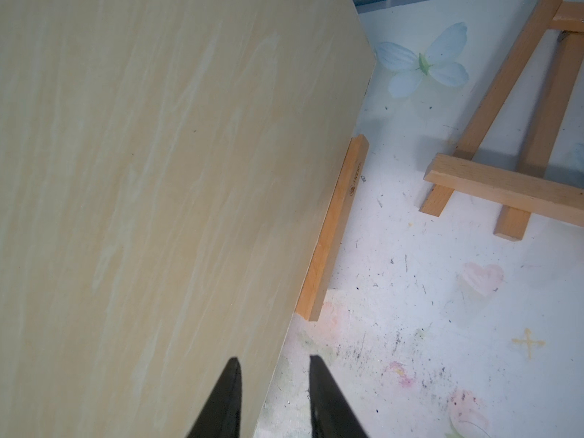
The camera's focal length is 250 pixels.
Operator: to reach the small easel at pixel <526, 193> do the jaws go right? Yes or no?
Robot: Yes.
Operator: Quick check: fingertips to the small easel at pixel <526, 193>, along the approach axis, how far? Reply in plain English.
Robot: Ignoring sideways offset, the small easel at pixel <526, 193> is ahead of the fingertips along the tool axis by 15.6 cm.
